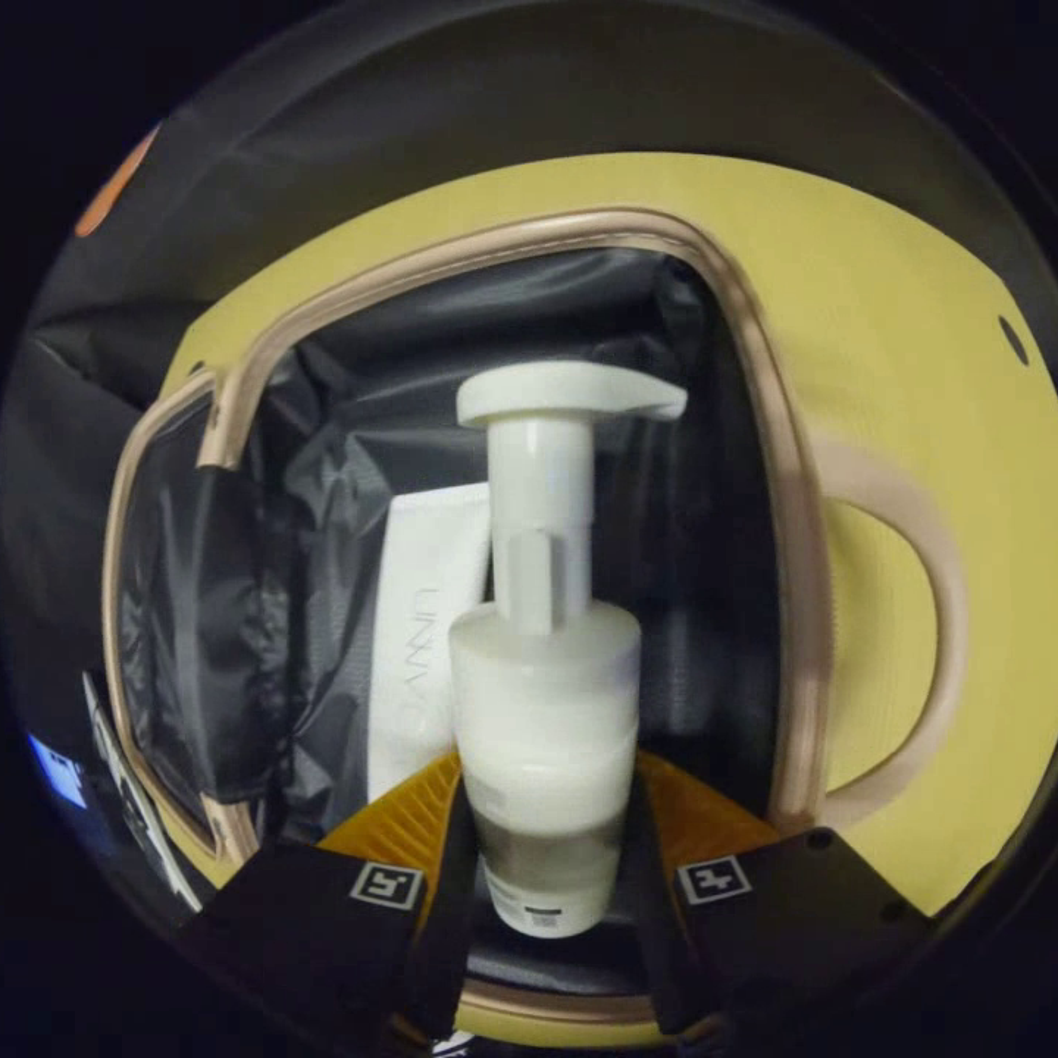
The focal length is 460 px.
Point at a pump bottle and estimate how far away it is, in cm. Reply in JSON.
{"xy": [545, 736], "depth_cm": 9.4}
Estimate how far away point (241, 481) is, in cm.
22.8
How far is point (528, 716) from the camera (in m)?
0.094
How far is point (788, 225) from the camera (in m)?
0.203
